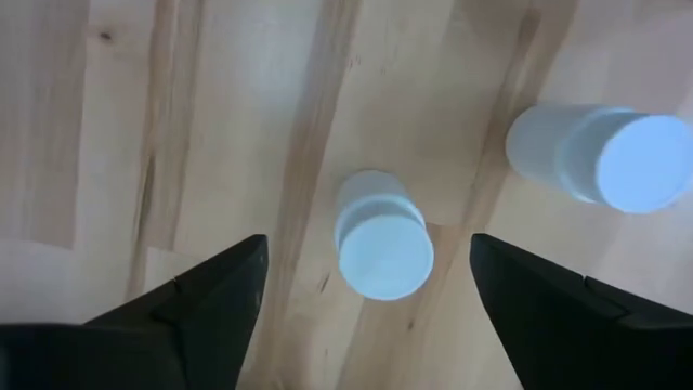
Question: fingertips to the round white cap located at [645, 157] under 4 cm? Return JSON.
Answer: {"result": false}

